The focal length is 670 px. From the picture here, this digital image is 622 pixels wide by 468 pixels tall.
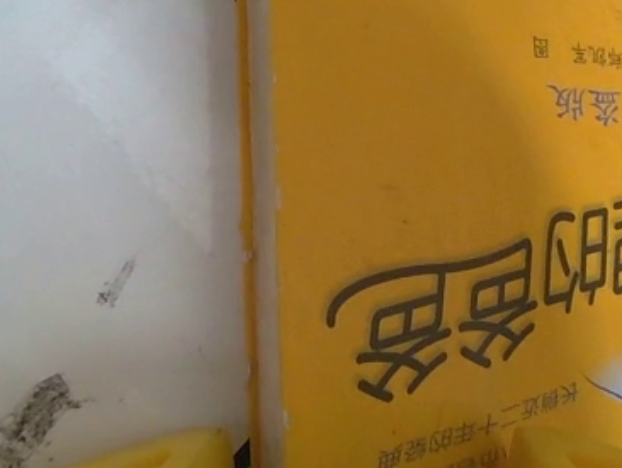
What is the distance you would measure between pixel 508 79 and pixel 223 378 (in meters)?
0.059

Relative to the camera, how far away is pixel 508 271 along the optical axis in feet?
0.309

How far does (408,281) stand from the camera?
0.288 feet

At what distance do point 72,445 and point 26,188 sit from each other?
3.3 centimetres

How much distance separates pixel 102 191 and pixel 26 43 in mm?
21

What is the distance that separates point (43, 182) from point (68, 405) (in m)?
0.028

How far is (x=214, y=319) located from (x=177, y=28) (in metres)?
0.041

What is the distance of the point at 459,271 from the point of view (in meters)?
0.091

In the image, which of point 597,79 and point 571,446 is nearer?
point 571,446

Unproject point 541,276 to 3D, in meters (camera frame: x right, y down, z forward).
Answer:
(0.034, 0.006, 0.097)

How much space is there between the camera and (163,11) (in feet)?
0.313

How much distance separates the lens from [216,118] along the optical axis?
0.317 ft

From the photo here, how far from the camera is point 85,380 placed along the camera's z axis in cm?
8.8

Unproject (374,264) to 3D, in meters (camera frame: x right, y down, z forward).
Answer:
(0.008, 0.004, 0.086)

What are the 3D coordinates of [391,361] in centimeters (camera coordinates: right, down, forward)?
(1.0, 1.6, 8.7)

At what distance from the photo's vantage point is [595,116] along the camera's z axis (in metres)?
0.103

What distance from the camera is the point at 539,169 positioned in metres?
0.098

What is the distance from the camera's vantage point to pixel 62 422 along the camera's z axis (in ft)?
0.286

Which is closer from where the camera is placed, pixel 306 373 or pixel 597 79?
pixel 306 373
